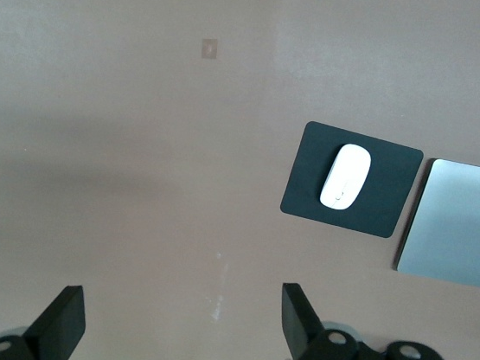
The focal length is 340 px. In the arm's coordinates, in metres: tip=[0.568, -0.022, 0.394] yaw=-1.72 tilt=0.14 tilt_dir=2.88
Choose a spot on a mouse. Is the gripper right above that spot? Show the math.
Mouse: pixel (346, 176)
Spot straight below the gripper: (203, 146)
Offset right in the picture ≈ 0.230 m
Offset up in the picture ≈ -0.046 m
Picture right, in the arm's axes = (cos(yaw), sin(yaw)) = (cos(-1.72), sin(-1.72)) = (-0.149, -0.989)
Picture up, in the arm's axes = (-sin(yaw), cos(yaw)) = (0.989, -0.149)
Move = offset right × picture right + offset up × picture up = 0.230 × (-0.149, -0.989) + (-0.046) × (0.989, -0.149) = (-0.080, -0.221) m
New position = tip + move = (0.568, -0.022) + (-0.080, -0.221) = (0.488, -0.243) m
Distance to move = √((-0.080)² + (-0.221)²) = 0.235 m
Lined up (within 0.02 m)? 0.235 ≥ 0.02, so no
